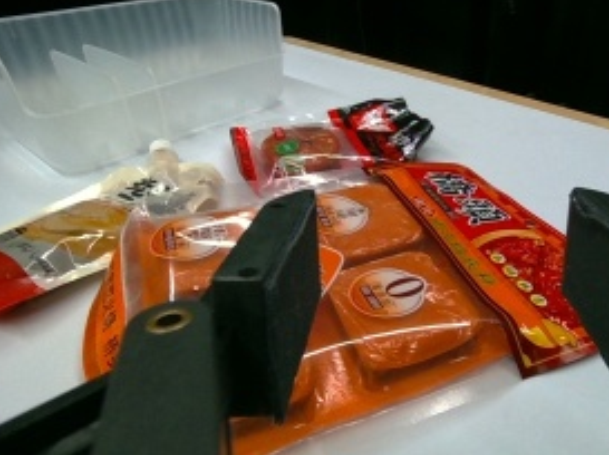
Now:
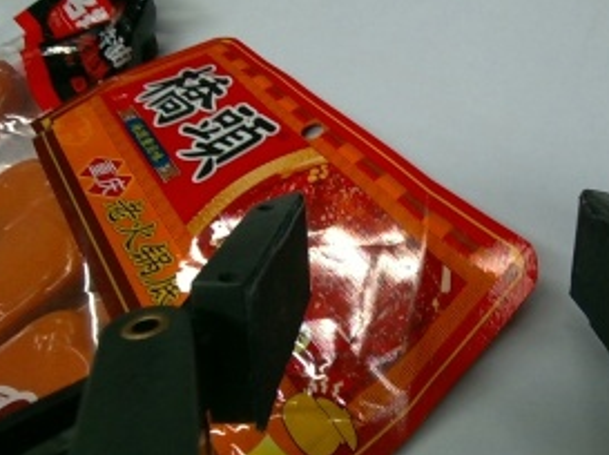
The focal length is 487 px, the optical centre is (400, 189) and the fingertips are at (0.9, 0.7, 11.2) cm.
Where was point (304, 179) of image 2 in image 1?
[531, 242]
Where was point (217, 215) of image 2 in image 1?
[486, 243]
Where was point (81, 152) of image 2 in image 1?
[406, 190]
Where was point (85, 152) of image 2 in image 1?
[409, 191]
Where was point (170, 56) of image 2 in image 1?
[436, 163]
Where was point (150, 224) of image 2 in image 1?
[452, 234]
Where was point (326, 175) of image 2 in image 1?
[544, 244]
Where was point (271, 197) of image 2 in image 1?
[515, 244]
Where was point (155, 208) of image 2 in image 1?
[451, 228]
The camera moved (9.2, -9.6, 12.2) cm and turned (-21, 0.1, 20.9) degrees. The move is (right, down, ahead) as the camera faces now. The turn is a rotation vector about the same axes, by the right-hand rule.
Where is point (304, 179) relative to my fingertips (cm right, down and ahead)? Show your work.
Match in image 1: (531, 242)
Lens distortion: small
With the camera's turn undone = (531, 242) rotated by (21, -0.1, -20.9) degrees = (513, 11)
Disparity in x = 513 − 304 = 209 px
Pixels from centre = 513 − 400 = 113 px
Depth = (focal length × move right − pixels from centre × move ahead) / disparity = (487 × 9.2 − 113 × 12.2) / 209 = (4480.4 − 1378.6) / 209 = 3101.8 / 209 = 14.8 cm
Right of the camera = (x − centre x) × depth / focal length = (304 − 400) × 14.8 / 487 = -2.9 cm
Down from the camera = (y − centre y) × depth / focal length = (179 − 189) × 14.8 / 487 = -0.3 cm
Offset = (right, down, depth) − fingertips = (-2.9, -0.3, 14.8) − (0.9, 0.7, 11.2) = (-3.8, -1.0, 3.6) cm
Between the fingers? no
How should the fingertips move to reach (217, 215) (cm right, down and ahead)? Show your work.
Match in image 1: (486, 243)
Lens distortion: small
With the camera's turn undone = (486, 243) rotated by (21, -0.1, -20.9) degrees = (469, 29)
Disparity in x = 469 − 217 = 252 px
Pixels from centre = 469 − 400 = 69 px
Depth = (focal length × move right − pixels from centre × move ahead) / disparity = (487 × 9.2 − 69 × 12.2) / 252 = (4480.4 − 841.8) / 252 = 3638.6 / 252 = 14.4 cm
Right of the camera = (x − centre x) × depth / focal length = (217 − 400) × 14.4 / 487 = -5.4 cm
Down from the camera = (y − centre y) × depth / focal length = (215 − 189) × 14.4 / 487 = 0.8 cm
Offset = (right, down, depth) − fingertips = (-5.4, 0.8, 14.4) − (0.9, 0.7, 11.2) = (-6.3, 0.1, 3.2) cm
Between the fingers? no
